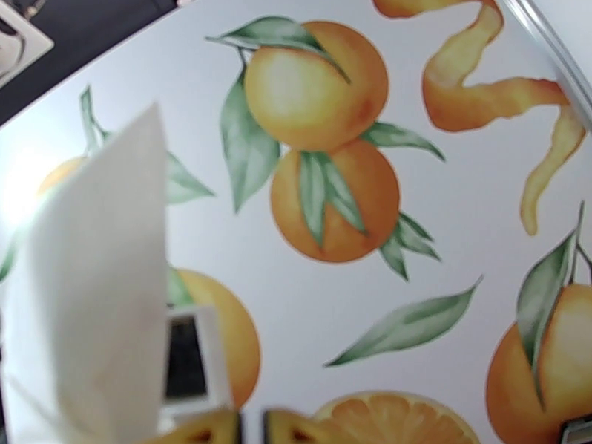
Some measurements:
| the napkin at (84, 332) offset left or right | left 3.4 cm |
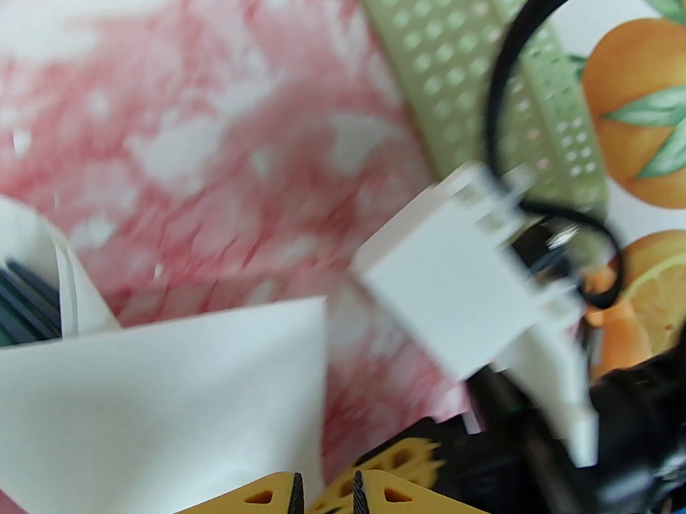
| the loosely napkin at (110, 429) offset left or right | left 5.5 cm |
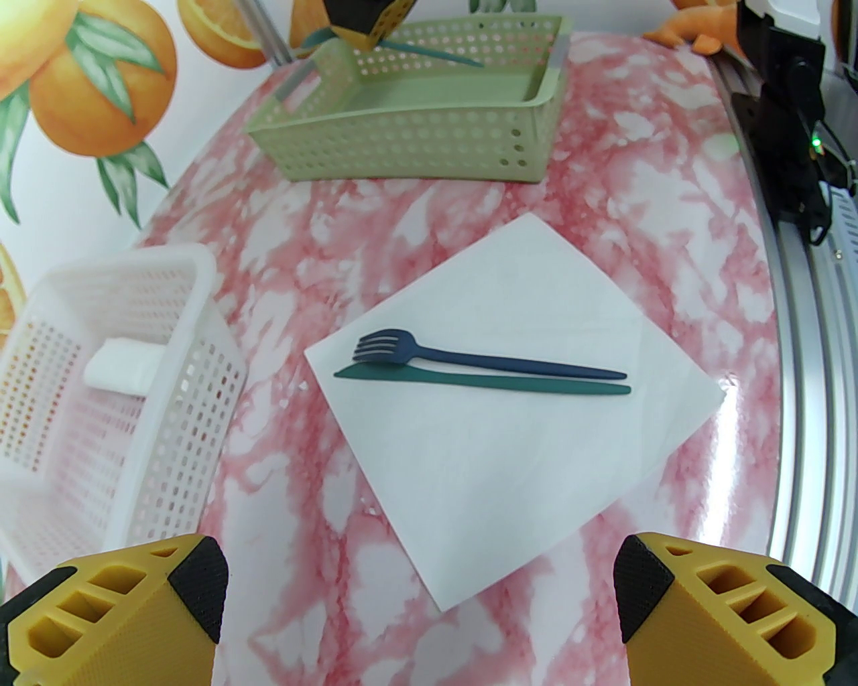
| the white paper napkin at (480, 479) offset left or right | right 4.5 cm |
